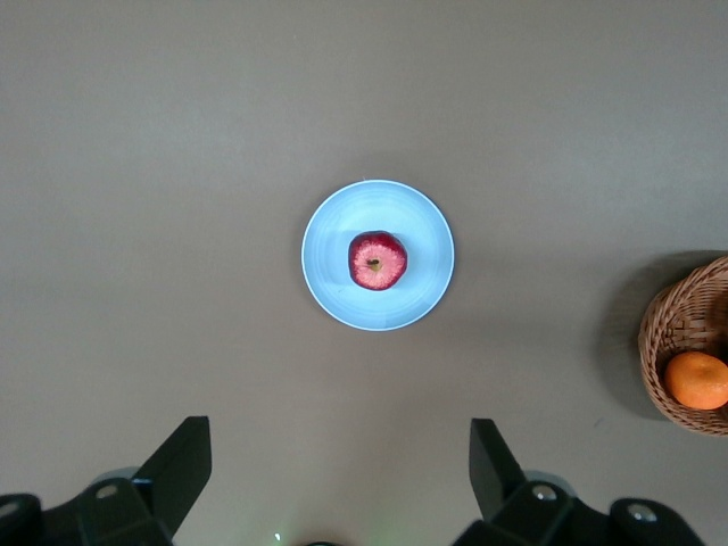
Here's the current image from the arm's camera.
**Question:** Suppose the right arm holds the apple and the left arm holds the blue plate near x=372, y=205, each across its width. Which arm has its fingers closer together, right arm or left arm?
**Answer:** right arm

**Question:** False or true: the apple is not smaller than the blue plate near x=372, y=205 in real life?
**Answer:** false

